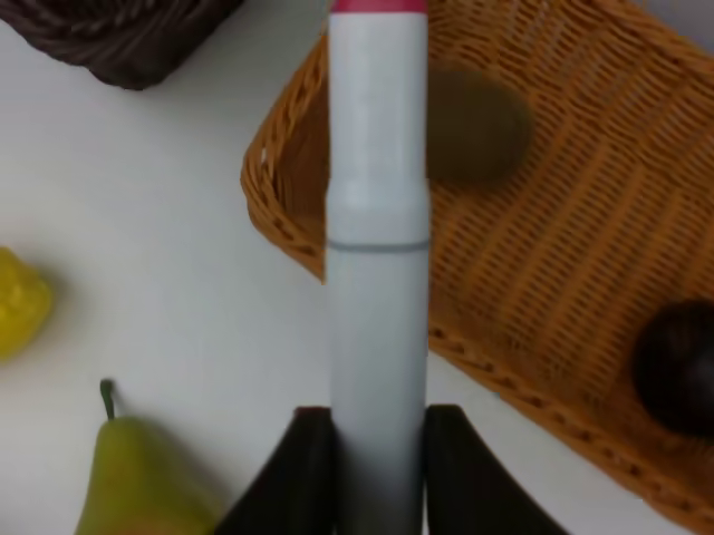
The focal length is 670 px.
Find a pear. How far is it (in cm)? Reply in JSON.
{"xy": [142, 493], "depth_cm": 27.7}
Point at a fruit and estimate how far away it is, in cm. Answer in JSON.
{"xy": [26, 294], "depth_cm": 31.4}
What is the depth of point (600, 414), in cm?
34.8
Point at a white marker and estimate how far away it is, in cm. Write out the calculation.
Position in the image: (377, 195)
Opposite edges: (327, 267), (427, 267)
Span in the image = 427 - 327 = 100 px
Physical span ≈ 1.5 cm
Distance = focal length · physical span / span in the image = 670 · 1.5 / 100 = 10.1 cm
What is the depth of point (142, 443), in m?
0.309
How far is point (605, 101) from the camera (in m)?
0.362
